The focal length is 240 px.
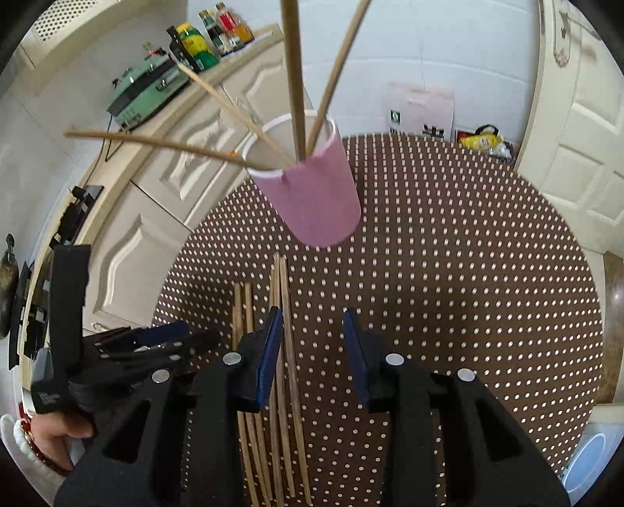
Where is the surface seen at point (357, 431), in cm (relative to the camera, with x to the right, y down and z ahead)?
(3.6, 14.1, 15.1)

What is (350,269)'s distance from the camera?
8.55 inches

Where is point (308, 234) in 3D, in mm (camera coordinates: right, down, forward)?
(-3, -19, 222)

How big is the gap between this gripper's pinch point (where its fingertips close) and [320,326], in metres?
0.078

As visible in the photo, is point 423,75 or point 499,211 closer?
point 499,211

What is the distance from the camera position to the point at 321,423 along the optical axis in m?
0.162

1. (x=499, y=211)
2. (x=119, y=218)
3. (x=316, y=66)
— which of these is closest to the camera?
(x=499, y=211)

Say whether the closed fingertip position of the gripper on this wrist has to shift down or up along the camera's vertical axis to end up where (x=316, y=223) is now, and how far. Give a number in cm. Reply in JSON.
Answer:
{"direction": "up", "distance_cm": 6.3}

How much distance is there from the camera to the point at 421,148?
0.254 m

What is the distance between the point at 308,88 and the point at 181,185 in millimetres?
714

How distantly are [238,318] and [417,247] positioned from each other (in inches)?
7.34

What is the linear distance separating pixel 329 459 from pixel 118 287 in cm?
60.6

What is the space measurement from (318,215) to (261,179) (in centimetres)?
5.7

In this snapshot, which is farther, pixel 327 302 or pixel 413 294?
pixel 327 302

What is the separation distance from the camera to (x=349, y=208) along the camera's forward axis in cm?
21.0

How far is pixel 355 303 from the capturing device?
0.202m

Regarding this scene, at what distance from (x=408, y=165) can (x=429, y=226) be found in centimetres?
8.5

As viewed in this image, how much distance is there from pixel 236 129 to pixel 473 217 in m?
0.722

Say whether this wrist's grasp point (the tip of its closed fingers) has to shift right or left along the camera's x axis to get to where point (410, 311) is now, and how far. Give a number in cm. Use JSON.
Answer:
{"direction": "right", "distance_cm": 8.1}

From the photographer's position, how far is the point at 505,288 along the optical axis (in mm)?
158

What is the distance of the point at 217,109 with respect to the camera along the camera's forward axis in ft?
1.909

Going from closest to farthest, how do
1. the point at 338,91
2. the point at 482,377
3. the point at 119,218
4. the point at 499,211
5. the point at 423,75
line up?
1. the point at 482,377
2. the point at 499,211
3. the point at 119,218
4. the point at 423,75
5. the point at 338,91

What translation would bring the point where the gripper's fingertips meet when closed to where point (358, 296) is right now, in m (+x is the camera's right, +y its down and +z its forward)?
(0.039, 0.000, 0.075)

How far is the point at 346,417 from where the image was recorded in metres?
0.159

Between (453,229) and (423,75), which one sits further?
(423,75)

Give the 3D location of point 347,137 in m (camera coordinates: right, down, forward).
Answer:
(0.049, -0.162, 0.303)

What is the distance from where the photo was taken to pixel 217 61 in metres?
0.610
